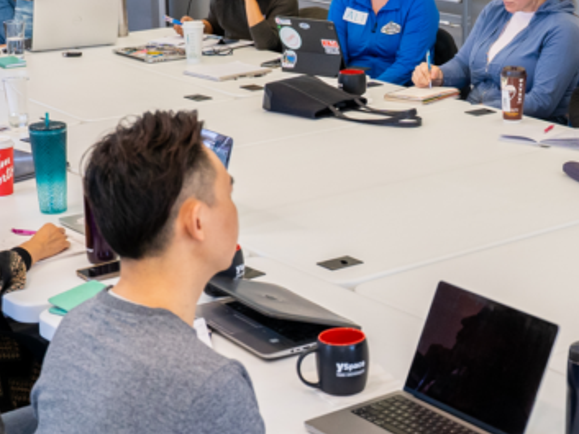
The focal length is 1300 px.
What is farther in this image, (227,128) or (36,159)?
(227,128)

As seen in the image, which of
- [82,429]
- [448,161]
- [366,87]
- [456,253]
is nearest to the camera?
[82,429]

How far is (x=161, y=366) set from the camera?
1600 millimetres

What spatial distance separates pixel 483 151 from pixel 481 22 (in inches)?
47.4

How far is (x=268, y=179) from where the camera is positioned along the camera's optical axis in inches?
137

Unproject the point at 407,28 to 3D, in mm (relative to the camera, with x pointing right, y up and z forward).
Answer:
(467, 745, 5150)

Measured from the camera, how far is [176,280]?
5.69 ft

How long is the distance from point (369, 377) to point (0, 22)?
4313 millimetres

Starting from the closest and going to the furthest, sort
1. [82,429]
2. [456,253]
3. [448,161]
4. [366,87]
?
1. [82,429]
2. [456,253]
3. [448,161]
4. [366,87]

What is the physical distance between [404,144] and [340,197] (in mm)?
634

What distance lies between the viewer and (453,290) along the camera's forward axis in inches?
78.8

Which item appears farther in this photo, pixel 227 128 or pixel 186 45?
pixel 186 45

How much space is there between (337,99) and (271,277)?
169cm

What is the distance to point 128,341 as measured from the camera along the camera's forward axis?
1640mm

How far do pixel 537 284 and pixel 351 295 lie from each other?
0.37 metres

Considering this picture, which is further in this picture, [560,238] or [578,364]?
[560,238]

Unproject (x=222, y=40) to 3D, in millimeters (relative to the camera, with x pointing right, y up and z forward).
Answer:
(-285, 770, 5789)

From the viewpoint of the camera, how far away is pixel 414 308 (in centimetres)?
247

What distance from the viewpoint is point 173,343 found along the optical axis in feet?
5.36

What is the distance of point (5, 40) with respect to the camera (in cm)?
594

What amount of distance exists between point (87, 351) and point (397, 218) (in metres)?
1.50

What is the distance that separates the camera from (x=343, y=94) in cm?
432

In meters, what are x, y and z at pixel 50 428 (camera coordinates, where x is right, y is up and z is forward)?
(-0.30, -0.27, 1.71)
